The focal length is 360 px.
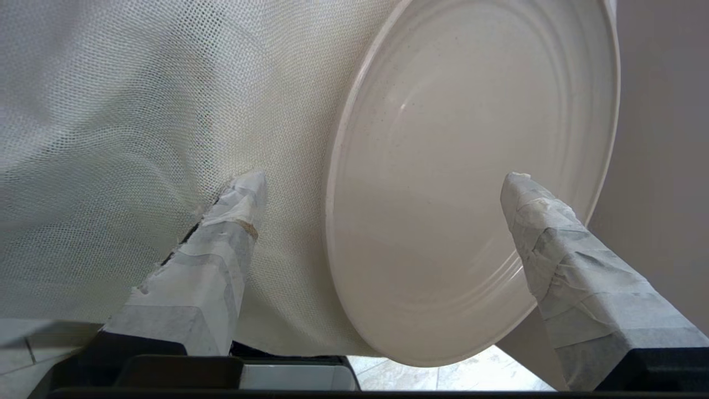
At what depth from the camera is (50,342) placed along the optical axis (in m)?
0.55

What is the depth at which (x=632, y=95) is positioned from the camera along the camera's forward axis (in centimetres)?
25.1

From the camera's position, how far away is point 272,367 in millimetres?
468

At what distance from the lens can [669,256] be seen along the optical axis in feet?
0.70

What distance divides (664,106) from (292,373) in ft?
1.57

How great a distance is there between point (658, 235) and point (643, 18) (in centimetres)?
15.9

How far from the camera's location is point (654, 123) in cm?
23.8

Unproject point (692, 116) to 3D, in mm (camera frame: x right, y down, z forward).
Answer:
(213, -56, 224)

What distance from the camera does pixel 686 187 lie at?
218 millimetres

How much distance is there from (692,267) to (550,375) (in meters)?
0.12

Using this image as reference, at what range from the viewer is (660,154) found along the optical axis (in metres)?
0.23

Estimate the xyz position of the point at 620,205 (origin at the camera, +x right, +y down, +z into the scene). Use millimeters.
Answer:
(180, 0, 242)

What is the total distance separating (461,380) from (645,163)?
4.265ft

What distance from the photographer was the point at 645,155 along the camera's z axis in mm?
237

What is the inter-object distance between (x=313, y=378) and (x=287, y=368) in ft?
0.16

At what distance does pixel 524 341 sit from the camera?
273 millimetres

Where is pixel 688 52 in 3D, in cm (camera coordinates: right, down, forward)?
(21.8, -10.0, 23.3)

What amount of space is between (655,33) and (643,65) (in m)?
0.02
